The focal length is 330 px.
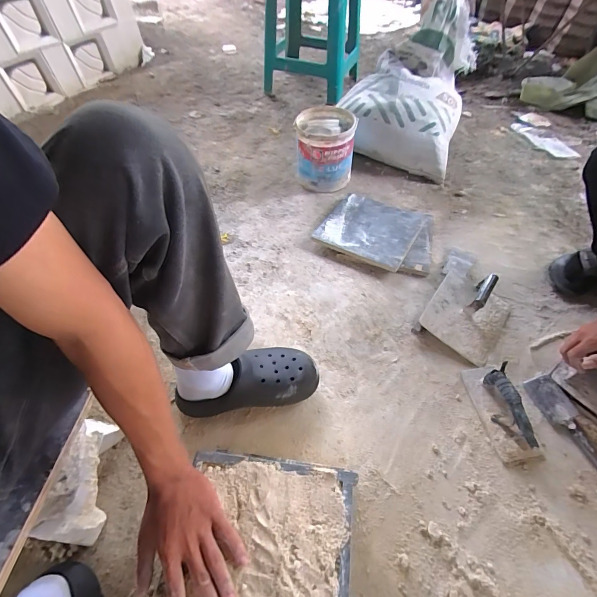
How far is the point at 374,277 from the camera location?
876 millimetres

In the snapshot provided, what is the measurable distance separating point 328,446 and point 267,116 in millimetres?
1335

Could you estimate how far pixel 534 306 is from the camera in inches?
32.55

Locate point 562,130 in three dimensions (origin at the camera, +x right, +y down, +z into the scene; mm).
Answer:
(1121, -715, 1413)

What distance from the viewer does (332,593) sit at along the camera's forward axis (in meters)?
0.39

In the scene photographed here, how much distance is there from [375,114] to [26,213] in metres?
1.09

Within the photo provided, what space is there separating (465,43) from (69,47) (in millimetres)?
1661

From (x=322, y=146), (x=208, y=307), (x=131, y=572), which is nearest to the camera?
(x=208, y=307)

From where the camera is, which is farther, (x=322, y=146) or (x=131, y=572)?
(x=322, y=146)

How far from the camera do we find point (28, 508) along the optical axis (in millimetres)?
424

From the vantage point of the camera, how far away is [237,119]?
1382 mm

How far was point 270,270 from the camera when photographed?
0.89 m

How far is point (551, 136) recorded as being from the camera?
1353 mm

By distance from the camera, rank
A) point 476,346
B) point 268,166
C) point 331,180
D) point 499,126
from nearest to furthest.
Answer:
point 476,346, point 331,180, point 268,166, point 499,126

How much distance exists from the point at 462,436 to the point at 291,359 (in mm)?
359

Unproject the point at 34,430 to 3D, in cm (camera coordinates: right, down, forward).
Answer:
(-30.4, 15.2, 38.4)

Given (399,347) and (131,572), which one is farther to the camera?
(399,347)

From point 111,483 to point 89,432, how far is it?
0.353ft

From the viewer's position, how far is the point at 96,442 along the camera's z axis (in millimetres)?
578

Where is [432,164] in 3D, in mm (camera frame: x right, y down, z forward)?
(444, -443, 1101)

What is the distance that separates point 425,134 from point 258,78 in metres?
0.97

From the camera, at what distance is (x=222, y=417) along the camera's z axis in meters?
0.65

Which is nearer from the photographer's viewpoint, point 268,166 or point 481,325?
point 481,325
